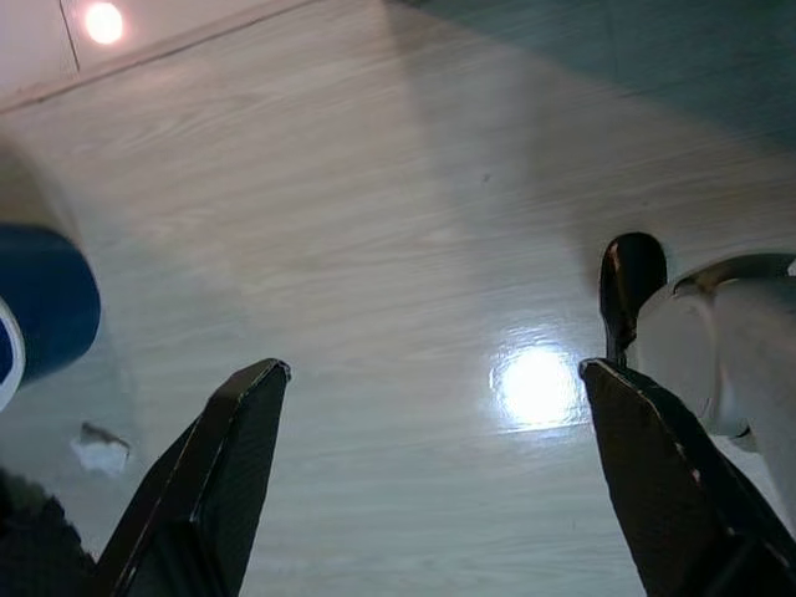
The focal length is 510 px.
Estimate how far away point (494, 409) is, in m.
0.652
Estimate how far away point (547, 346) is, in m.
0.627
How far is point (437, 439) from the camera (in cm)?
66.9
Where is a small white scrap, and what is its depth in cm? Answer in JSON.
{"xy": [96, 447], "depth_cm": 76.4}
